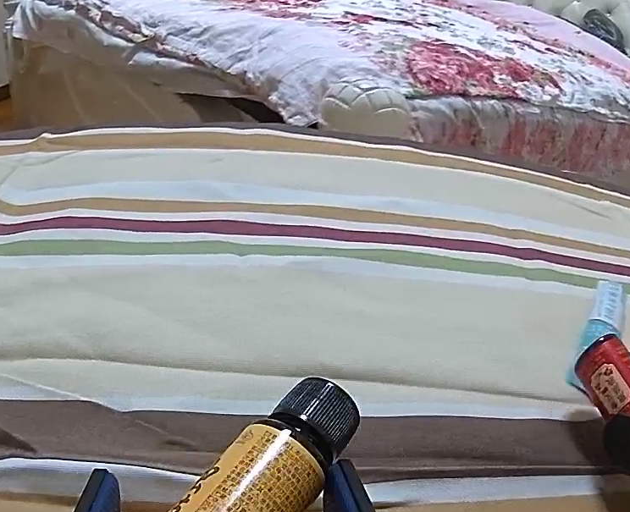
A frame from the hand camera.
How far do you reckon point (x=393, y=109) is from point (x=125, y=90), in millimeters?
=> 604 millimeters.
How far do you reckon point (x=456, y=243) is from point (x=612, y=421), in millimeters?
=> 142 millimeters.
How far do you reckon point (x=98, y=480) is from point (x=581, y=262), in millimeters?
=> 293 millimeters.
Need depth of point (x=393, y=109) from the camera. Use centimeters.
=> 48.4 centimeters.
